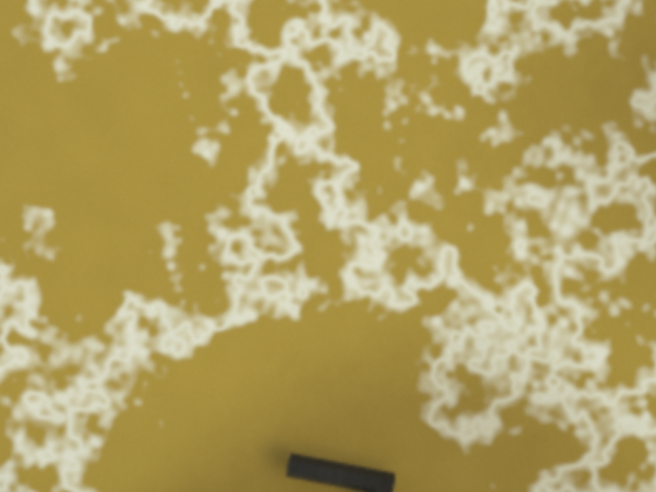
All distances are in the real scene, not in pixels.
I want to know how far the spot at pixel [146, 427] is from the spot at pixel [467, 186]. No need to be exact. Tell me briefly.
Answer:
I'd say 71 millimeters.
How far is the spot at pixel [26, 379] located from the spot at pixel [104, 15]? No need to be exact. Tell me briefly.
Answer:
Just about 66 millimeters.
How far does the spot at pixel [146, 427] lie from the point of view of this shot? No need to be exact. Tell me briefly.
Answer:
I'd estimate 235 millimeters.
How far back from the lens is the spot at pixel [120, 383]? No need to be exact. Tell me briefly.
Answer:
Estimated at 235 millimeters.
distance the spot at pixel [120, 383] and the spot at pixel [186, 358]
No need to be exact. Tell me briefly.
Answer:
That's roughly 12 millimeters.
Estimate how far from the lens the spot at pixel [413, 459] is. No need to be exact. Tell me briefly.
Answer:
It's roughly 237 millimeters from the lens.
